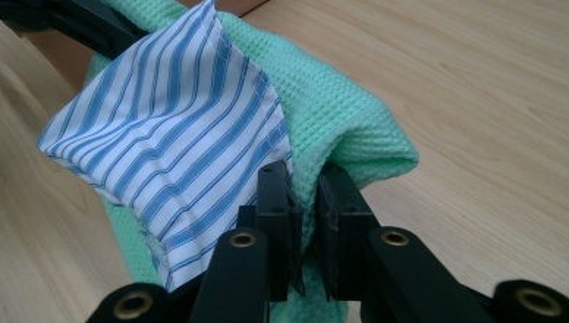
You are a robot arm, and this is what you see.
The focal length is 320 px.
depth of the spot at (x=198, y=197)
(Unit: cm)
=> 9.8 centimetres
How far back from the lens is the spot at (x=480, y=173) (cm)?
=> 22.6 centimetres
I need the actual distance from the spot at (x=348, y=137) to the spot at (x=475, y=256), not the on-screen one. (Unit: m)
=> 0.158 metres
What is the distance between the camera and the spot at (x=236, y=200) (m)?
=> 0.096 metres
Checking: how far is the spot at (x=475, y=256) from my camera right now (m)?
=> 0.196 metres
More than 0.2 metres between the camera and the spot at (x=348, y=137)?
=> No
